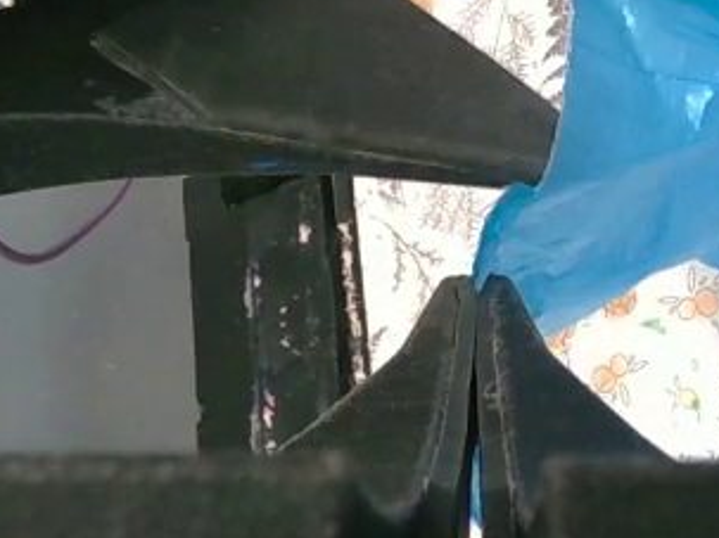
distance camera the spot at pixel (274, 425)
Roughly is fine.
Approximately 0.57 m.
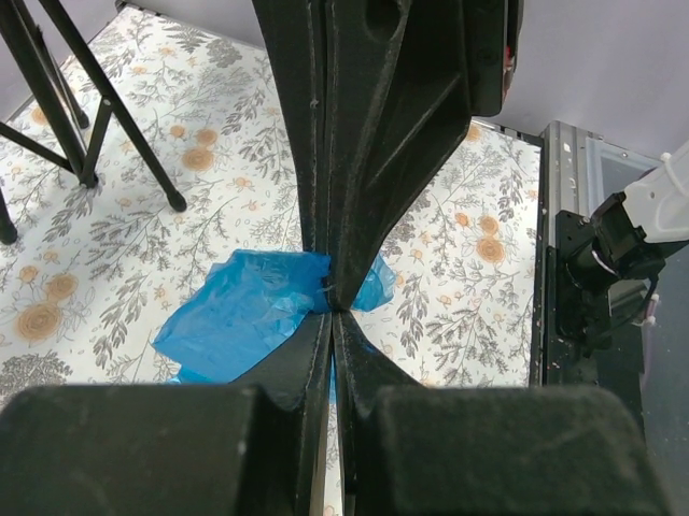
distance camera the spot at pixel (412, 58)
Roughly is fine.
Approximately 0.12 m.
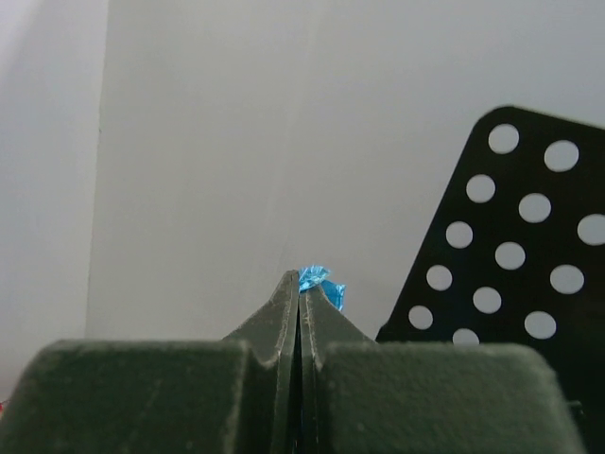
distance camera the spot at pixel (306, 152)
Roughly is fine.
Approximately 0.57 m.
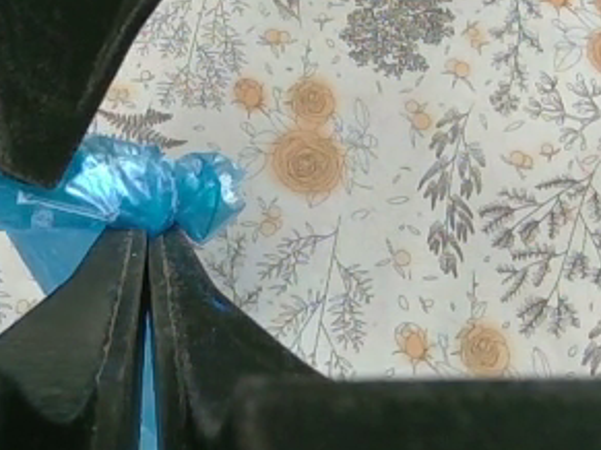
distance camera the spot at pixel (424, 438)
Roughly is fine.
Approximately 0.03 m.
